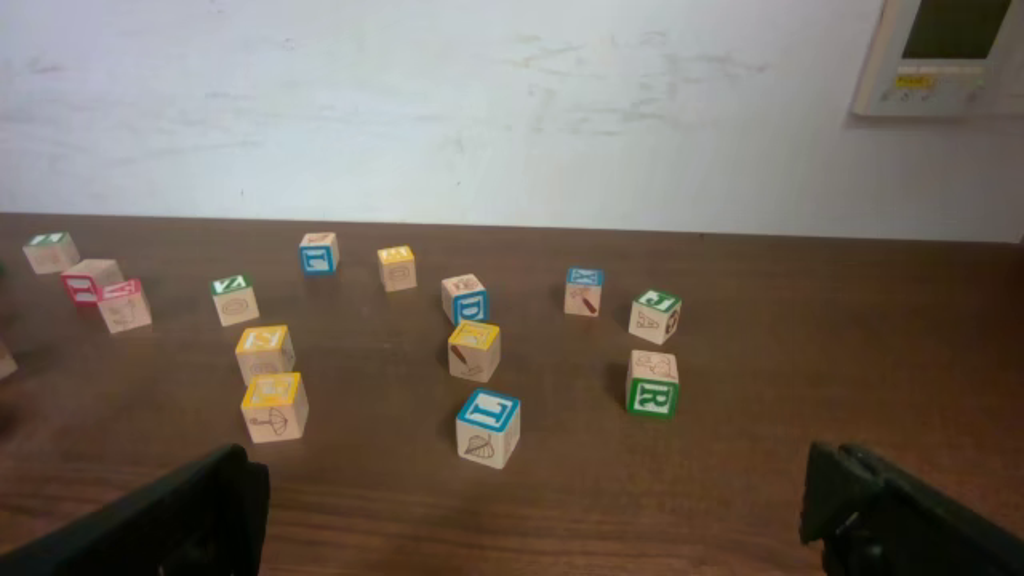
- Shifting the green-faced cube seen at <652, 378> which way, right or left in the camera view, would widen the horizontal gap between it and the wooden cube seen at <276, 405>?
- Right
- If this photo were printed as a transparency, would the wooden cube seen at <276, 405> appear on the left or right when viewed face-up?
- Left
